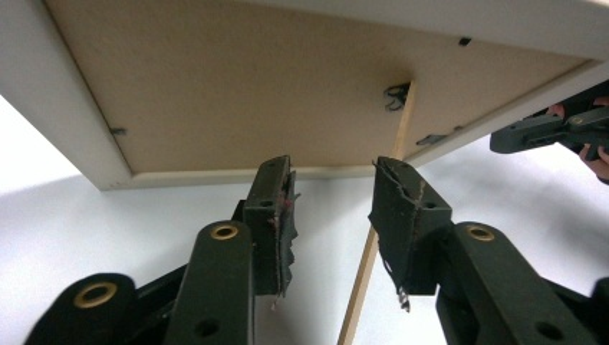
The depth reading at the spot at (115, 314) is 53 millimetres.
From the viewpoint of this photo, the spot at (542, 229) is 306 millimetres away.
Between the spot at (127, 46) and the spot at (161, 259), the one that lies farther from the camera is the spot at (161, 259).
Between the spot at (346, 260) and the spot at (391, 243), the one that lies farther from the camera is the spot at (346, 260).
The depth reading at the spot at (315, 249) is 227 millimetres.
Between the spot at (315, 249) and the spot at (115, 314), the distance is 182 millimetres.
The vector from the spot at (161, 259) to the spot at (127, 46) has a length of 137 millimetres.
